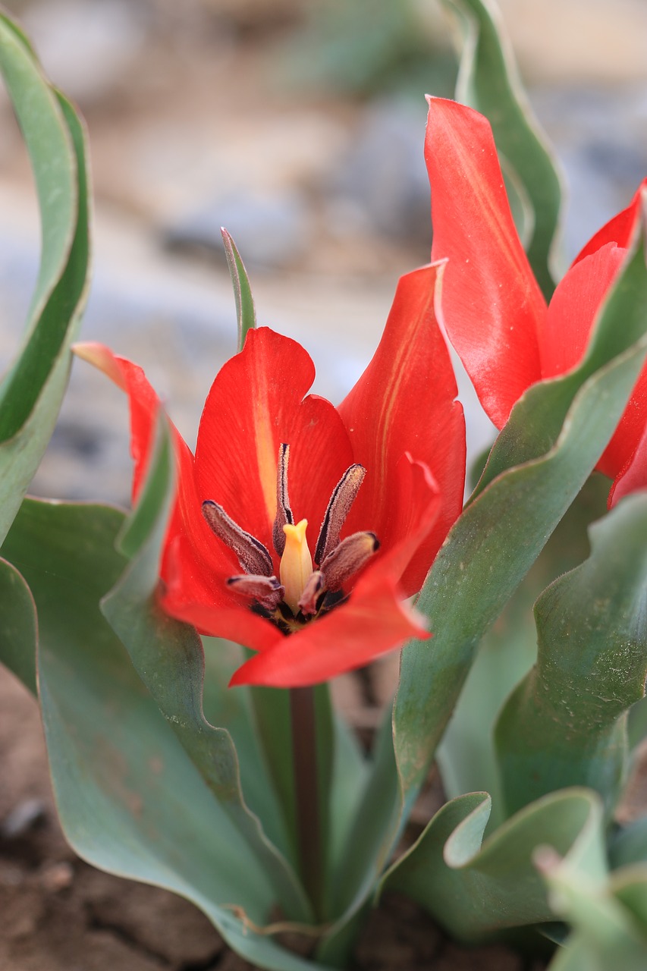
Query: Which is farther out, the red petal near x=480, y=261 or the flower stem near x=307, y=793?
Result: The flower stem.
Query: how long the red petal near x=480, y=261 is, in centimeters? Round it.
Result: ~7 cm.
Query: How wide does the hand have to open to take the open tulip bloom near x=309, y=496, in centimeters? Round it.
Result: ~9 cm.
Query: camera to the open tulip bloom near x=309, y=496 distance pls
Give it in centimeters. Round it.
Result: ~35 cm.
